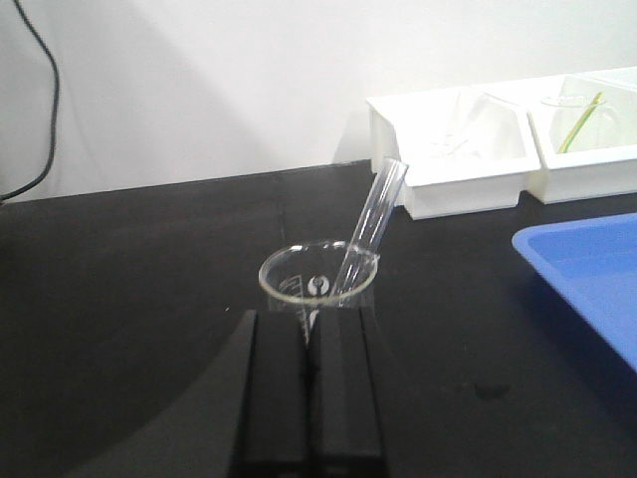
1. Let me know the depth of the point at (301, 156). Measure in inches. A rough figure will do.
33
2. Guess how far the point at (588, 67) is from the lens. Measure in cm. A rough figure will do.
82
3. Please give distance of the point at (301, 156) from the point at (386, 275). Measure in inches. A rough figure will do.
15
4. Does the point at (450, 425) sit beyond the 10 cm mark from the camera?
Yes
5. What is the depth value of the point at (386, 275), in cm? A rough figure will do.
49
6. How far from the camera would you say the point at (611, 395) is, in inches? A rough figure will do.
13
